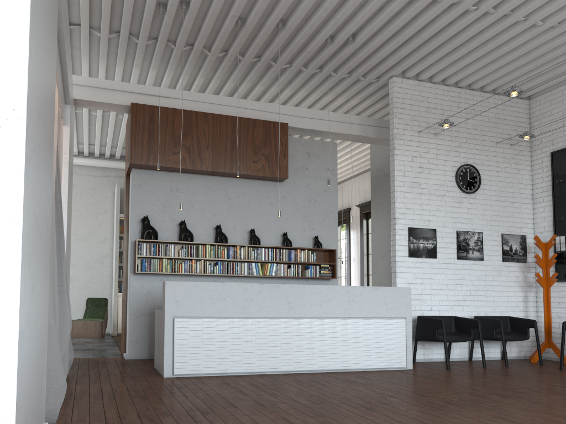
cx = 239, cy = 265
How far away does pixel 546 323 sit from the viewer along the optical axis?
7730 mm

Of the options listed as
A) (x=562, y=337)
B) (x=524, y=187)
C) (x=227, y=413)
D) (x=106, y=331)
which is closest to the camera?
(x=227, y=413)

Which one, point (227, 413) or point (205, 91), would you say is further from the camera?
point (205, 91)

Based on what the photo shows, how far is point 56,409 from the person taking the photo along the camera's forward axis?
144 inches

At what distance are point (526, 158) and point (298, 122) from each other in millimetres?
4047

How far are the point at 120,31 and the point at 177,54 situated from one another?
2.88ft

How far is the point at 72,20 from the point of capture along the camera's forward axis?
21.5 ft

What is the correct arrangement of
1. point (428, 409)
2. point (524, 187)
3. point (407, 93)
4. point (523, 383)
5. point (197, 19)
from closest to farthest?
point (428, 409) → point (523, 383) → point (197, 19) → point (407, 93) → point (524, 187)

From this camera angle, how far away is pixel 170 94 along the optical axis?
25.1 feet

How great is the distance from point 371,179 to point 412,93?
8.85ft

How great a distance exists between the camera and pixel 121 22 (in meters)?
6.48

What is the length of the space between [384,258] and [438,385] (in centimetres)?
470

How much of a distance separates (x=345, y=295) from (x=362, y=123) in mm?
3767

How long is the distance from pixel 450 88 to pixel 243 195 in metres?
3.91

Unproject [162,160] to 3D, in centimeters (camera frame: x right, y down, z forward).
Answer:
(-114, -159, 736)

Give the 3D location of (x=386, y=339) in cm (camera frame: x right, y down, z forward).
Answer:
(201, 101, 662)

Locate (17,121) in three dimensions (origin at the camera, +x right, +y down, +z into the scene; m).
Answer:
(-0.93, -0.61, 2.05)

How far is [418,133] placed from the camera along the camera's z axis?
783cm

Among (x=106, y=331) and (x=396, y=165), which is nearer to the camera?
(x=396, y=165)

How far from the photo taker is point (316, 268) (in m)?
8.11

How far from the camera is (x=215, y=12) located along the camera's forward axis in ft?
20.1

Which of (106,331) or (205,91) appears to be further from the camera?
(106,331)

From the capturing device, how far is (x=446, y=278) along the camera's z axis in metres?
7.83
